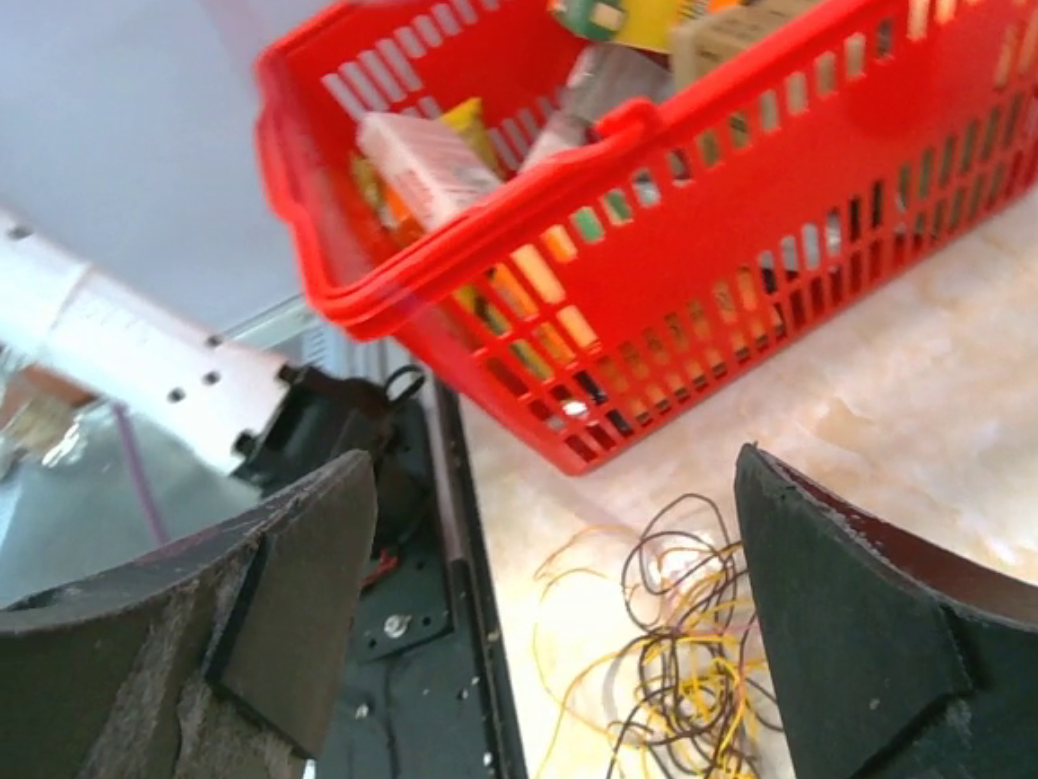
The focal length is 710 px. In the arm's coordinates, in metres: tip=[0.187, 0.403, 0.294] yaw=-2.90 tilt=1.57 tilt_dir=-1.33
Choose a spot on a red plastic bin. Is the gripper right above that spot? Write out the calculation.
Red plastic bin: pixel (895, 113)
Where the gripper would land: (752, 743)
Error right in the picture ≈ 0.136 m
Error up in the picture ≈ 0.243 m
Picture right, in the arm's axes = (cos(yaw), sin(yaw)) = (cos(-2.90), sin(-2.90)) = (-0.971, -0.239)
Picture up, in the arm's axes = (-sin(yaw), cos(yaw)) = (0.239, -0.971)
Move = error right × picture right + error up × picture up = 0.136 × (-0.971, -0.239) + 0.243 × (0.239, -0.971) = (-0.074, -0.268) m
Target = tip + move = (0.187, 0.403) + (-0.074, -0.268) = (0.113, 0.135) m
Distance to move = √((-0.074)² + (-0.268)²) = 0.278 m
Lined up (within 0.02 m)? 0.278 ≥ 0.02, so no
